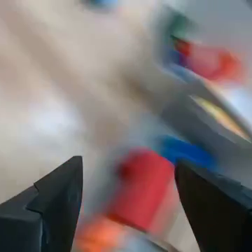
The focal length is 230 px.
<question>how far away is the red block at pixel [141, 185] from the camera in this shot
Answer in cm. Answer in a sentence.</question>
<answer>Along the camera's viewing axis, the red block at pixel [141, 185] is 18.6cm out.</answer>
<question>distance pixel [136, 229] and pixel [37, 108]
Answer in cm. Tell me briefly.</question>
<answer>distance from pixel [136, 229] to pixel [37, 108] is roughly 14.5cm</answer>
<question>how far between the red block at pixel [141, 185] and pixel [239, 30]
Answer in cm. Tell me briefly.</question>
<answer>The red block at pixel [141, 185] and pixel [239, 30] are 24.2cm apart.</answer>
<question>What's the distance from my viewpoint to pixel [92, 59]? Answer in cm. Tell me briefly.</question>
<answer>Judging by eye, pixel [92, 59] is 26.1cm from the camera.</answer>
